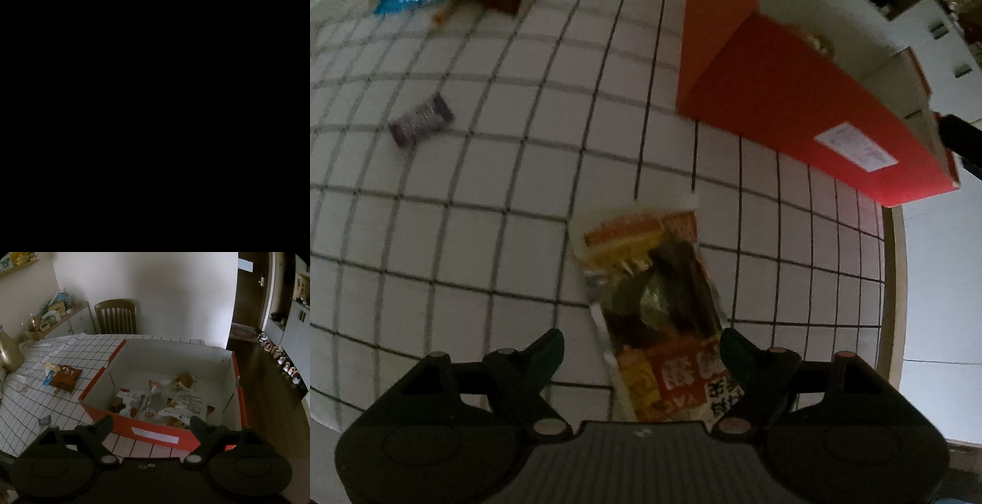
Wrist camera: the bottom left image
the wooden chair at pixel (116,315) distance to camera	114.6 cm
the brown snack bag at pixel (65,378) ↔ the wooden chair at pixel (116,315) distance	96.8 cm
point (118,294)–point (42,320) distance	66.4 cm
the brown snack bag at pixel (65,378) camera depth	37.5 cm
measured depth of point (220,407)	30.8 cm
camera-to-point (228,474) distance	4.2 cm
farther target (point (173,327), point (235,374))	point (173,327)
